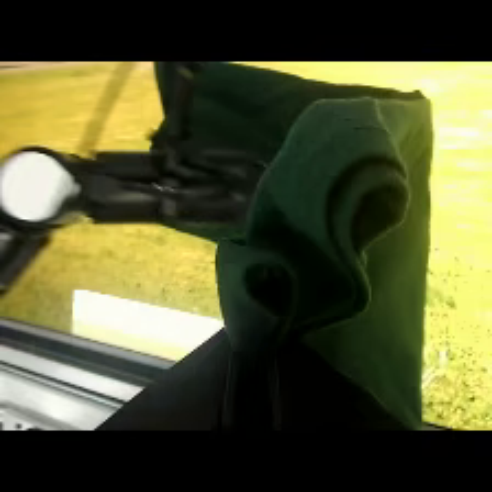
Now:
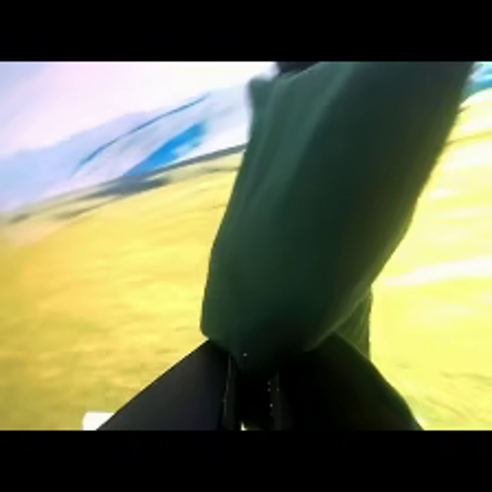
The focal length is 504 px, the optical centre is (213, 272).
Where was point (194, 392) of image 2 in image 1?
on the gripper
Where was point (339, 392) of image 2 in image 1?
on the gripper
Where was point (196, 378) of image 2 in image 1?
on the gripper
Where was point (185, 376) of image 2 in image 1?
on the gripper
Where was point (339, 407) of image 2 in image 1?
on the gripper
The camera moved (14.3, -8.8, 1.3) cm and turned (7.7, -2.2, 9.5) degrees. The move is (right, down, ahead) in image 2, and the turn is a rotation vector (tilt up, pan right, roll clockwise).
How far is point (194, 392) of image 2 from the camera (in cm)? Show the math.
Match in image 1: it moves with the camera, so can't triangulate
Estimated depth ≈ 11.9 cm
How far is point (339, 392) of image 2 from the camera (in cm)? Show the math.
Match in image 1: it moves with the camera, so can't triangulate
Estimated depth ≈ 12.0 cm
